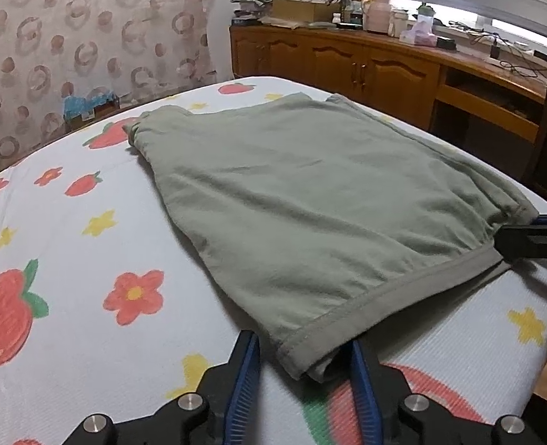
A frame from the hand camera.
How far is the strawberry-print bed sheet at pixel (65,253) beyond the surface at (458,294) as seen from the camera, in m? Tell me briefly.
Answer:
by 0.039 meters
Could you check which is nearer to the camera, the surface at (455,224) or the surface at (264,436)? Answer in a sentence.
Answer:
The surface at (264,436) is nearer the lens.
How far is the surface at (397,49) to the surface at (417,416), in m? Tell me briefly.
Answer:
Around 1.440 meters, point to point.
Is the surface at (397,49) further back in the scene than the surface at (277,430)?
Answer:
yep
Tell me which of the surface at (79,385) and the surface at (417,416) is more distant from the lens. Answer in a sentence.
Answer:
The surface at (79,385) lies farther out.
